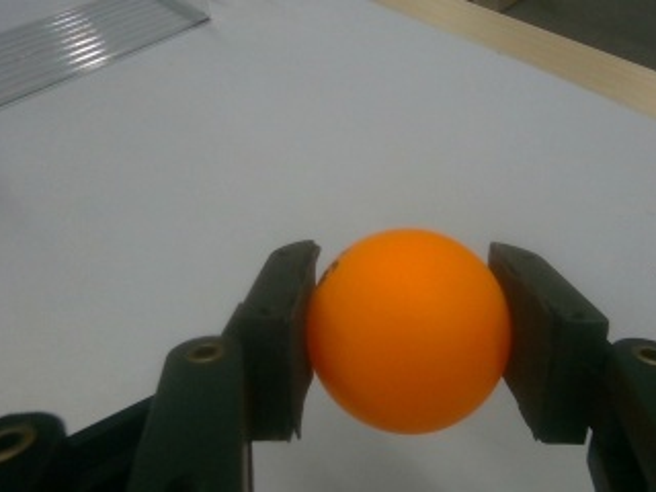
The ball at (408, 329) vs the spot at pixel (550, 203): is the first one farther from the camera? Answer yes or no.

No.

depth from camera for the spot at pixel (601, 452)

63 mm.

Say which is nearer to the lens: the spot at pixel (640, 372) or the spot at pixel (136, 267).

The spot at pixel (640, 372).

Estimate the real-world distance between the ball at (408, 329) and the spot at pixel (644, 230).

195 mm.

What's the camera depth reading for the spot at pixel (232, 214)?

225 mm.

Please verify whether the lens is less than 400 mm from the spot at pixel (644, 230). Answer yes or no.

Yes.

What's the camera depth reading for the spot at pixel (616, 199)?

219 mm.

